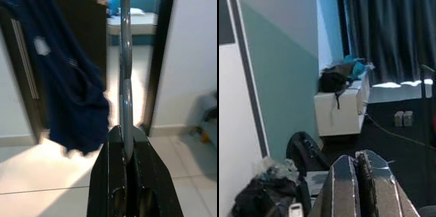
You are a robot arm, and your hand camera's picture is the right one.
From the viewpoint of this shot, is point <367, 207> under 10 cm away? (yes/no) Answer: yes
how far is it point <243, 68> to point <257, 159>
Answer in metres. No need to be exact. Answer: 0.39
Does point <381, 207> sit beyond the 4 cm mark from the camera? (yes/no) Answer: yes
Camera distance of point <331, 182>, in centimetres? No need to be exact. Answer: 8
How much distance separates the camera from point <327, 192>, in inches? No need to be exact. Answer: 3
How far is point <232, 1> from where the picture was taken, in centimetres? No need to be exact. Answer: 124
